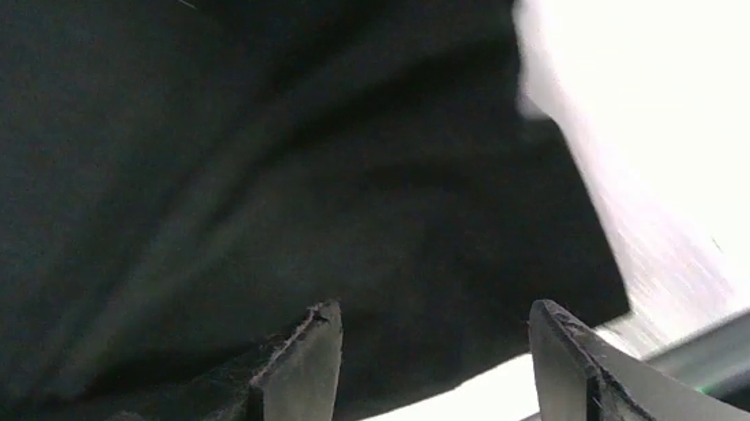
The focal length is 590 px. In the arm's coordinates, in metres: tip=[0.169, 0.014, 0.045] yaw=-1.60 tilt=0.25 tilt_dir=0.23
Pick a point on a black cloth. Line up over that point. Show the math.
Black cloth: pixel (195, 112)
Spot straight below the gripper: (445, 215)
Gap right in the image ≈ -0.072 m
Gap up in the image ≈ 0.034 m
Image right, in the arm's axes = (cos(yaw), sin(yaw)) = (cos(-1.60), sin(-1.60)) = (-0.029, -1.000)
Image up, in the arm's axes = (-sin(yaw), cos(yaw)) = (1.000, -0.029)
Move = gap right × image right + gap up × image up = -0.072 × (-0.029, -1.000) + 0.034 × (1.000, -0.029) = (0.036, 0.071) m
New position = tip + move = (0.169, 0.014) + (0.036, 0.071) = (0.205, 0.085) m
Length of the move = √(0.036² + 0.071²) = 0.080 m
Already lined up (within 0.02 m)? 0.080 ≥ 0.02, so no
